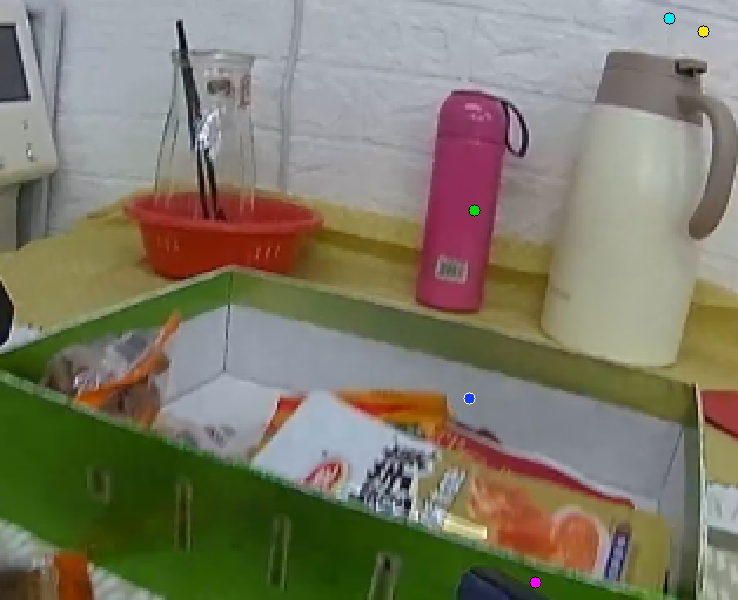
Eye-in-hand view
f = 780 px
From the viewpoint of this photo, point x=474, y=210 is 70.1 centimetres away.
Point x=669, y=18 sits 68.1 centimetres from the camera.
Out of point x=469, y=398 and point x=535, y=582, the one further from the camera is point x=469, y=398.
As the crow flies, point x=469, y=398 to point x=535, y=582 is 22.0 centimetres.
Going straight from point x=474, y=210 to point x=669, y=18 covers 27.4 centimetres.
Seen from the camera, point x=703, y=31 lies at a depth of 67.4 centimetres.
